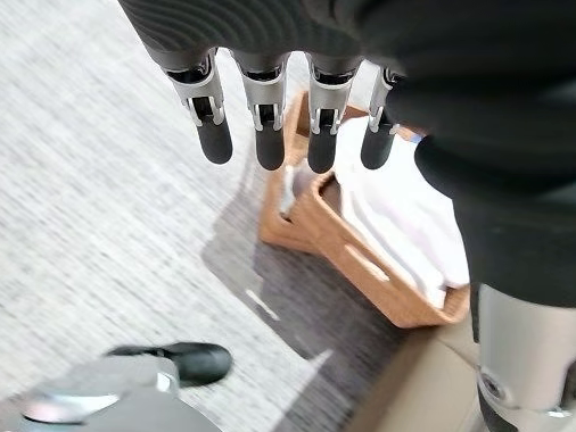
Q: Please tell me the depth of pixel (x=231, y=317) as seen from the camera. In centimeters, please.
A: 58.4 cm
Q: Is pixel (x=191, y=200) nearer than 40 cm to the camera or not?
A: nope
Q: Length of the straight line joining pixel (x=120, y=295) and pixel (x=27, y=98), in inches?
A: 14.5 in
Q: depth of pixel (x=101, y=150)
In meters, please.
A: 0.613 m
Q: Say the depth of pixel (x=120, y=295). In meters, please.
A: 0.549 m
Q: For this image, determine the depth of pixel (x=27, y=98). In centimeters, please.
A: 60.5 cm
